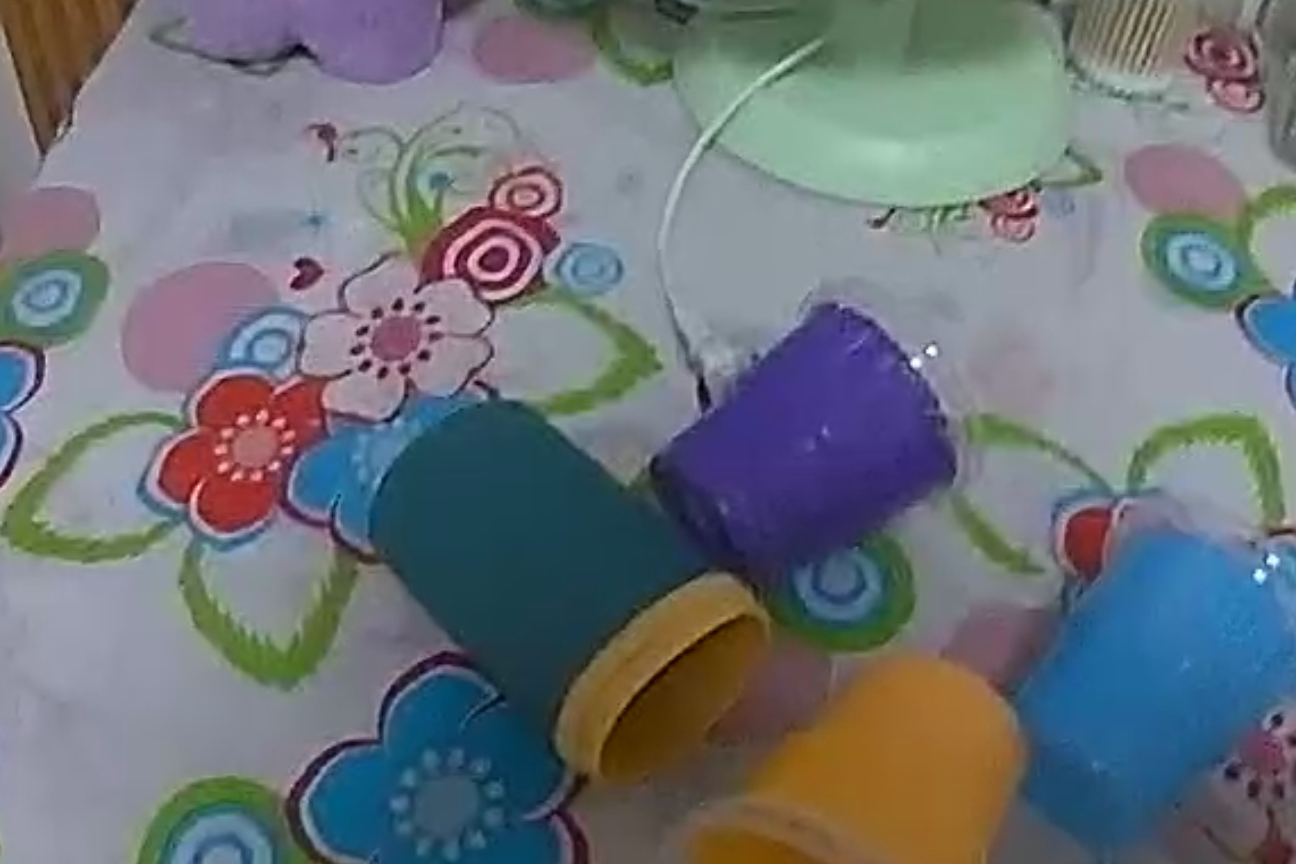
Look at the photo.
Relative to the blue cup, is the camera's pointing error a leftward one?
yes
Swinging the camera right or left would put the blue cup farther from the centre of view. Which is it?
left
